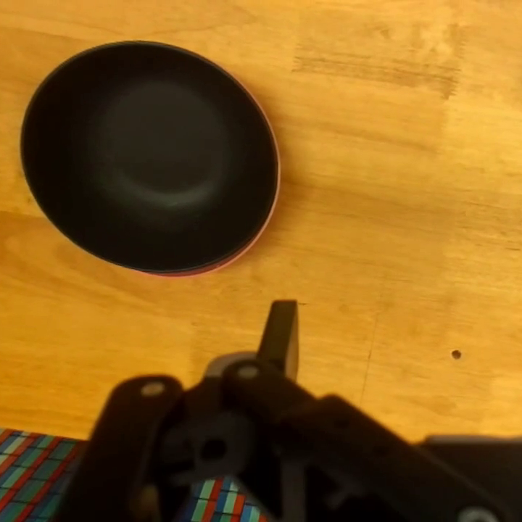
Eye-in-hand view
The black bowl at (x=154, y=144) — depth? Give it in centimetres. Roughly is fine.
45
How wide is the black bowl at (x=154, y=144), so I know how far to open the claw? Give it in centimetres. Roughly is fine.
20
